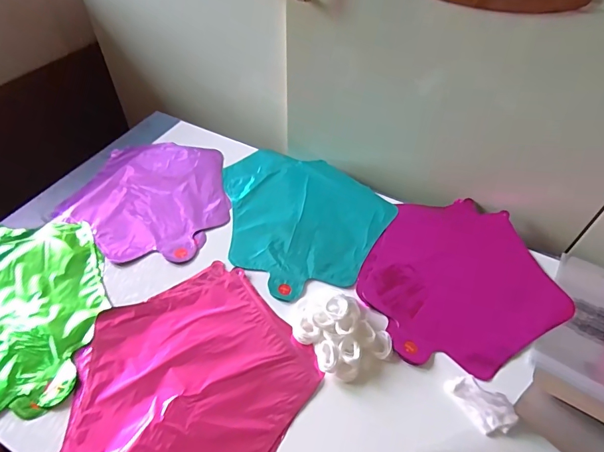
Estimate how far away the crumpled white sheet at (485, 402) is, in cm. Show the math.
Opposite edges: (457, 377), (506, 432)
Actual span ~ 7.2 cm
Span in pixels = sqrt((506 - 457)**2 + (432 - 377)**2) = 74 px
Focal length ~ 400 px
Depth = focal length * actual span / span in pixels = 400 * 7.2 / 74 = 38.9 cm
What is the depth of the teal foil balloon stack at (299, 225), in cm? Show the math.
Opposite edges: (232, 213), (397, 213)
Actual span ~ 23.6 cm
Span in pixels = 397 - 232 = 165 px
Depth = focal length * actual span / span in pixels = 400 * 23.6 / 165 = 57.2 cm
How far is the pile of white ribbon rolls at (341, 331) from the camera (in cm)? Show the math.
Opposite edges: (298, 303), (356, 376)
Actual span ~ 10.0 cm
Span in pixels = sqrt((356 - 298)**2 + (376 - 303)**2) = 93 px
Depth = focal length * actual span / span in pixels = 400 * 10.0 / 93 = 43.0 cm
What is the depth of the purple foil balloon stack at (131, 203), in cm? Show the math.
Opposite edges: (53, 213), (230, 213)
Actual span ~ 25.6 cm
Span in pixels = 230 - 53 = 177 px
Depth = focal length * actual span / span in pixels = 400 * 25.6 / 177 = 57.9 cm
